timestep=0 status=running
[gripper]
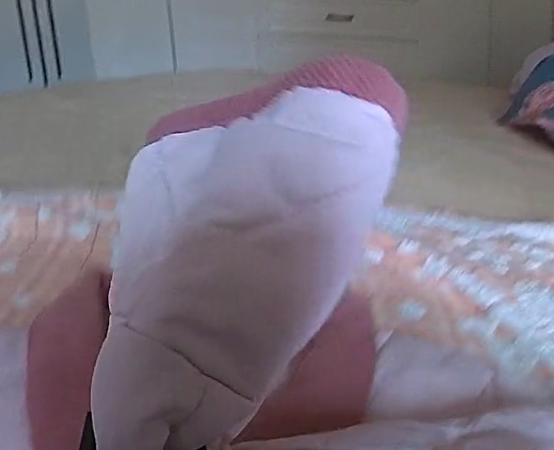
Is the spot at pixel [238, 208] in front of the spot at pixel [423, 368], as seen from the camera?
yes
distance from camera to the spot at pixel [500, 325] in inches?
15.9 inches
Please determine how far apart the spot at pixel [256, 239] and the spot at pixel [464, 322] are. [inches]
14.3 inches
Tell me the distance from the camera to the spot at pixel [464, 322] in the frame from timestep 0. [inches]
16.1 inches
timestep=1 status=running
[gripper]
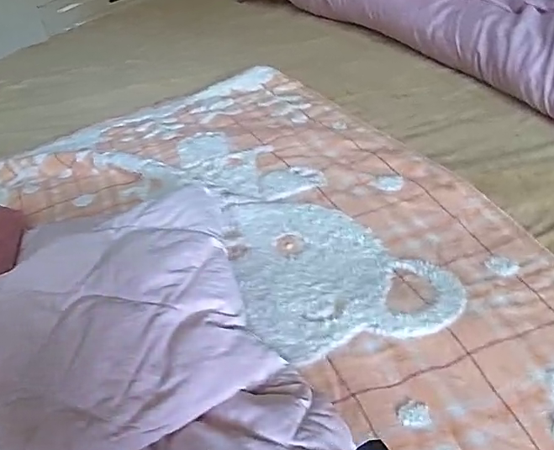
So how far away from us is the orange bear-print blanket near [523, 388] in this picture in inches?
10.1 inches
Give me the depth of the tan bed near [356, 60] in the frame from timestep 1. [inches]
28.3 inches
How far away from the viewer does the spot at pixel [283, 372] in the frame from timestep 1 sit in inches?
10.8 inches
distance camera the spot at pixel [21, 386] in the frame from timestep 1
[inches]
10.1 inches
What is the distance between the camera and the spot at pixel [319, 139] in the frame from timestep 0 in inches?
4.0 inches
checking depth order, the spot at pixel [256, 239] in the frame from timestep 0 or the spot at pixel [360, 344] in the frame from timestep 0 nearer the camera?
the spot at pixel [256, 239] in the frame from timestep 0
